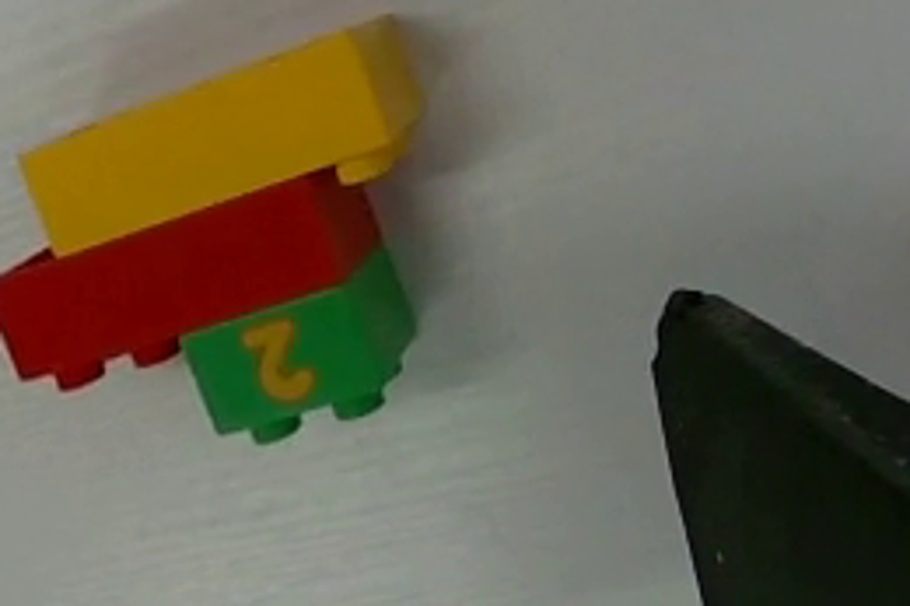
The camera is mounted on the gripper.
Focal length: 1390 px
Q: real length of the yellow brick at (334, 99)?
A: Roughly 6.7 cm.
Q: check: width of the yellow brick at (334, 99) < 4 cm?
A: Yep.
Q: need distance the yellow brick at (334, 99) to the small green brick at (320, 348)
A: My estimate is 4.1 cm.
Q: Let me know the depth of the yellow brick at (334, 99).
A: 21.8 cm.
